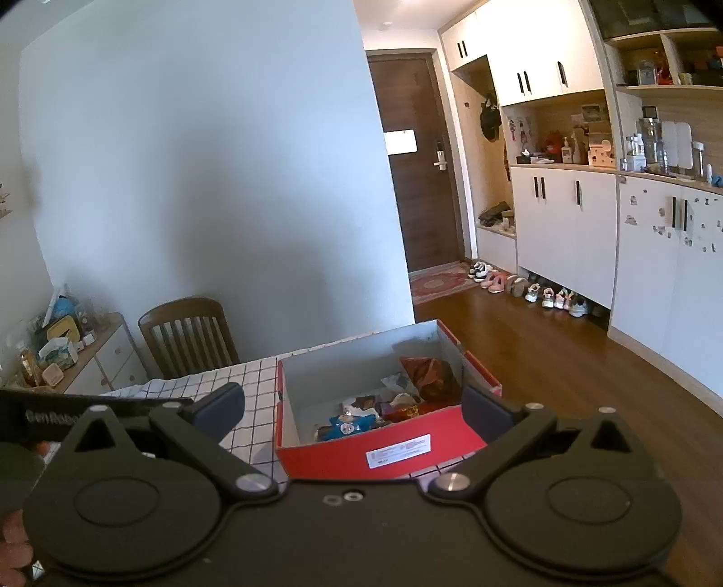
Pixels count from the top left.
Q: Say the depth of the low sideboard at (91, 357).
A: about 0.93 m
Q: How far into the scene is pixel (232, 277), counting from the camera?
A: about 1.29 m
Q: If you stretched a string from pixel (355, 303) straight to the red cardboard box at (398, 452), how long would it be?
A: about 1.08 m
Q: The wooden chair at (188, 337) closer than the brown-red bag at (425, 377)?
A: no
Q: For this image, is the camera closer to the red cardboard box at (398, 452) or not, when compared with pixel (427, 178)?
A: yes
Q: Pixel (355, 303) — depth?
A: about 1.44 m
